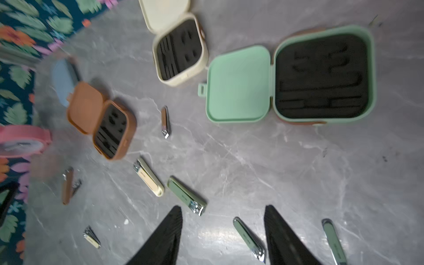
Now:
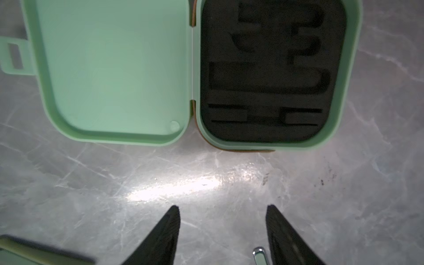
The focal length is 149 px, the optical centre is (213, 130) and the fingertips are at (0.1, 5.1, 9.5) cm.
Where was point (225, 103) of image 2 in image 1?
[289, 99]
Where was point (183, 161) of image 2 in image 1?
[263, 137]
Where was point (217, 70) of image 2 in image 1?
[284, 83]
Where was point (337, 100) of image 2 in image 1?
[371, 88]
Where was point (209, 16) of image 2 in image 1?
[279, 59]
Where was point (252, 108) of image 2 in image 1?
[307, 100]
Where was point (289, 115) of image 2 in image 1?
[334, 101]
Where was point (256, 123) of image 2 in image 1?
[311, 108]
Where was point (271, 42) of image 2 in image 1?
[316, 64]
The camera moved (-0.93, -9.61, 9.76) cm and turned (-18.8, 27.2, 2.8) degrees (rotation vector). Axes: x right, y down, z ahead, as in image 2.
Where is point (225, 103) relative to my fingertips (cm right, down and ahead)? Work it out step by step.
In image 1: (289, 99)
Lens distortion: small
With the camera's turn undone = (289, 99) rotated by (18.8, -27.2, -2.8) degrees = (213, 47)
Disparity in y = 47 - 103 = -56 px
Pixels from centre = 47 - 130 = -83 px
Depth = (focal length * move down - pixels from centre * move ahead) / disparity = (149 * (-9.61) - (-83) * 9.76) / (-56) = (-1431.89 - (-810.08)) / (-56) = -621.81 / (-56) = 11.1 cm
Right of the camera = (x - centre x) * depth / focal length = (225 - 213) * 11.1 / 149 = 0.9 cm
Down from the camera = (y - centre y) * depth / focal length = (103 - 130) * 11.1 / 149 = -2.0 cm
From the fingertips = (right, down, depth) - fingertips = (0.9, -2.0, 11.1) - (0.1, 5.1, 9.5) = (0.8, -7.1, 1.6) cm
Would the fingertips close on that exact spot? no
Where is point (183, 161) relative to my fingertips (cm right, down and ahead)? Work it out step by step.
In image 1: (263, 137)
Lens distortion: small
With the camera's turn undone = (263, 137) rotated by (18.8, -27.2, -2.8) degrees = (189, 86)
Disparity in y = 86 - 161 = -75 px
Pixels from centre = 86 - 130 = -44 px
Depth = (focal length * move down - pixels from centre * move ahead) / disparity = (149 * (-9.61) - (-44) * 9.76) / (-75) = (-1431.89 - (-429.44)) / (-75) = -1002.45 / (-75) = 13.4 cm
Right of the camera ≈ -2.8 cm
Down from the camera ≈ 2.5 cm
From the fingertips = (right, down, depth) - fingertips = (-2.8, 2.5, 13.4) - (0.1, 5.1, 9.5) = (-2.9, -2.6, 3.9) cm
Would the fingertips close on that exact spot? no
